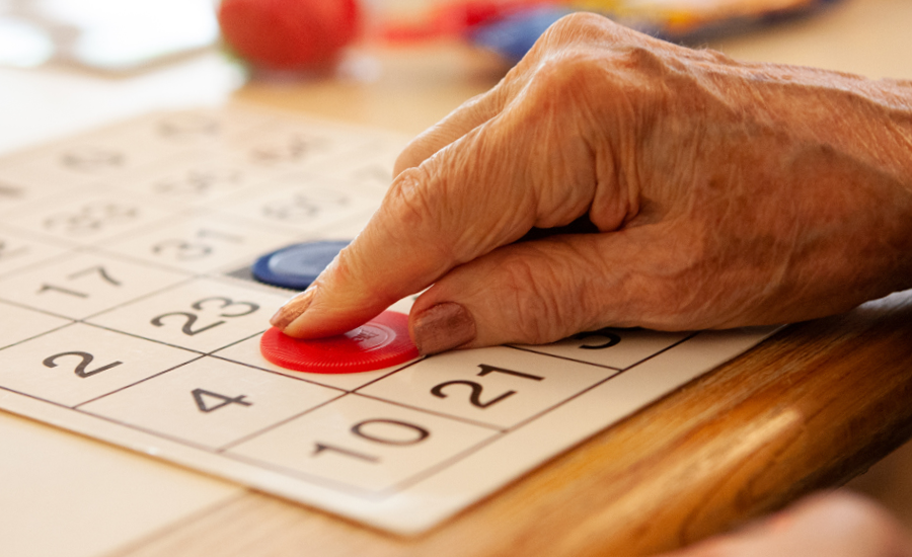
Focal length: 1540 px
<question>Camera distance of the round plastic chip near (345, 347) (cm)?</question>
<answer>It's about 34.7 cm away.</answer>
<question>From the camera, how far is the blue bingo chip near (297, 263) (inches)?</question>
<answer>Depth: 16.0 in.</answer>
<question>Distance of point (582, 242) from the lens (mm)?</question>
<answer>That's 352 mm.</answer>
